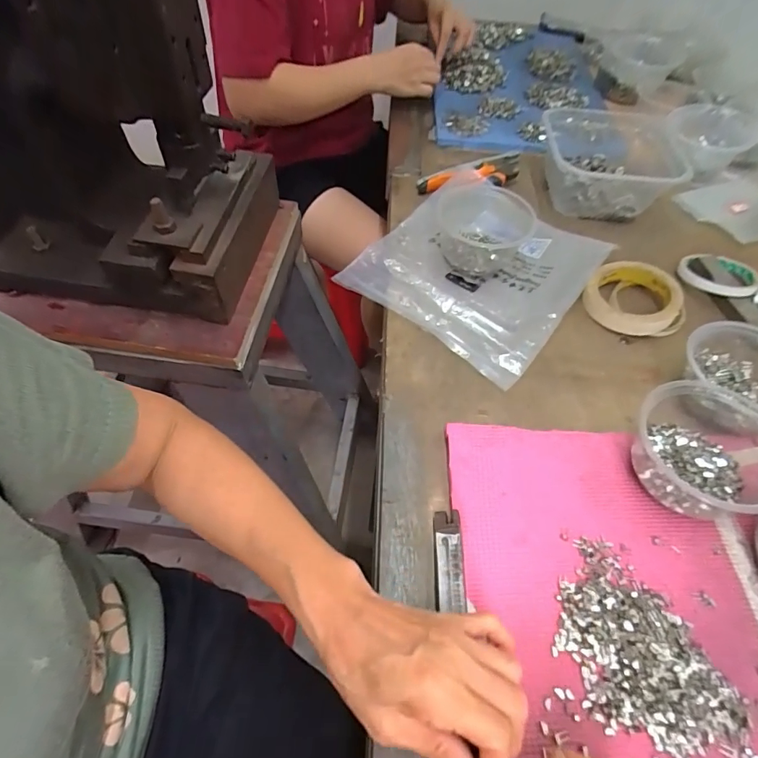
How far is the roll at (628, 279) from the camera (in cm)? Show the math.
Opposite edges: (581, 298), (684, 298)
True size ≈ 11.7 cm
Size in the image = 684 - 581 = 103 px
Focal length ≈ 460 px
Distance = focal length × true size / size in the image = 460 × 11.7 / 103 = 52.3 cm
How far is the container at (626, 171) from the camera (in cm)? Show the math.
Opposite edges: (544, 167), (692, 168)
True size ≈ 21.0 cm
Size in the image = √((692 - 544)² + (168 - 167)²) = 148 px
Distance = focal length × true size / size in the image = 460 × 21.0 / 148 = 65.3 cm
